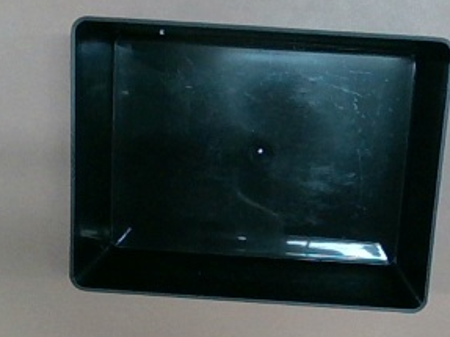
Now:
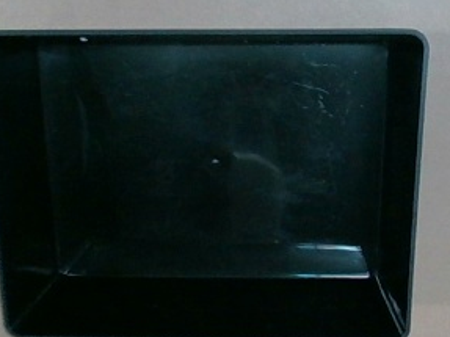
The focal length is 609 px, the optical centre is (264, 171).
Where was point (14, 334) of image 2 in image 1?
[78, 285]
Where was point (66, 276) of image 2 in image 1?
[117, 247]
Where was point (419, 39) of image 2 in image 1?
[448, 48]
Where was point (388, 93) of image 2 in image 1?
[413, 99]
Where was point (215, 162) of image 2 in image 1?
[259, 151]
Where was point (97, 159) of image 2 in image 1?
[155, 142]
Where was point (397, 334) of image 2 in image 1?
[416, 304]
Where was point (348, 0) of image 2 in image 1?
[384, 18]
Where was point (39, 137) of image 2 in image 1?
[108, 119]
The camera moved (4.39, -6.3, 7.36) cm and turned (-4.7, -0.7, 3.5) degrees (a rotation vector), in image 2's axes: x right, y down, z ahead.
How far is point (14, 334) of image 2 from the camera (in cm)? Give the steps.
In image 1: (78, 285)
Lens distortion: small
With the camera's turn undone = (78, 285) rotated by (4.7, 0.7, -3.5) degrees = (94, 244)
Disparity in y = 244 - 334 = -90 px
Pixels from centre = 244 - 171 = 73 px
Depth = (focal length · move down - pixels from centre · move ahead) / disparity = (609 · (-6.3) - 73 · 7.36) / (-90) = (-3836.7 - 537.28) / (-90) = -4373.98 / (-90) = 48.6 cm
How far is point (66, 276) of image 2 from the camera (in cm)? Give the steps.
In image 1: (117, 247)
Lens distortion: small
With the camera's turn undone = (117, 247) rotated by (4.7, 0.7, -3.5) degrees = (129, 205)
Disparity in y = 205 - 276 = -71 px
Pixels from centre = 205 - 171 = 34 px
Depth = (focal length · move down - pixels from centre · move ahead) / disparity = (609 · (-6.3) - 34 · 7.36) / (-71) = (-3836.7 - 250.24) / (-71) = -4086.94 / (-71) = 57.6 cm
